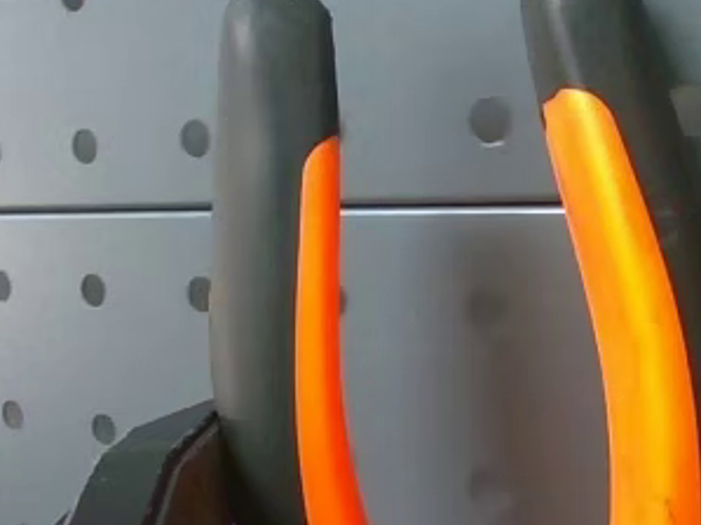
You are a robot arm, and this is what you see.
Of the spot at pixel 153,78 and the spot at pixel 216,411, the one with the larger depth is the spot at pixel 153,78.
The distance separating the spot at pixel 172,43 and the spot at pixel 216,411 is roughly 2.8 inches.
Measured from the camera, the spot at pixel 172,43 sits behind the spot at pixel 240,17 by 2.0 inches.
